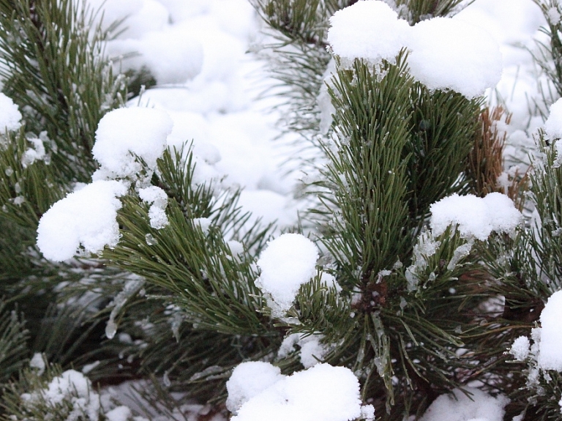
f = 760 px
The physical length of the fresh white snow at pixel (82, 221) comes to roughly 80 mm.
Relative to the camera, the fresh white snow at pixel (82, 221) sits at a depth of 565 mm.
